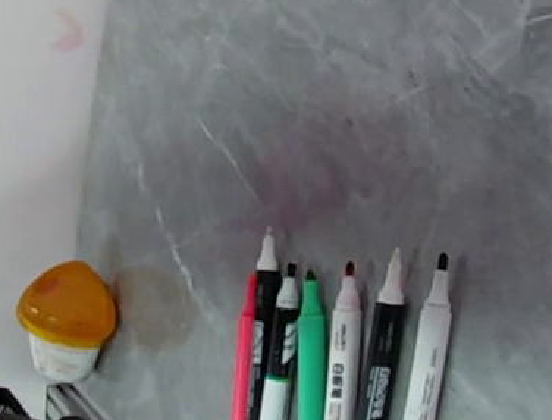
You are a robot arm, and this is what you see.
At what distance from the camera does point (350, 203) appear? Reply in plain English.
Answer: Its depth is about 13.5 inches.
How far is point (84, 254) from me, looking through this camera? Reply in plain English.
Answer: It's 26.7 inches away.
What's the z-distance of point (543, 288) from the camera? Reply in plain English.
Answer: Point (543, 288) sits about 9.5 inches away.
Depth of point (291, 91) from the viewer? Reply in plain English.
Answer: 15.5 inches from the camera.
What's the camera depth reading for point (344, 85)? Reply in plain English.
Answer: 13.9 inches, roughly.
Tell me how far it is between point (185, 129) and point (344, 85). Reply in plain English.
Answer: Roughly 7.5 inches in a straight line.
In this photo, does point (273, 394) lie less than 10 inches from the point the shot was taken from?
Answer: no
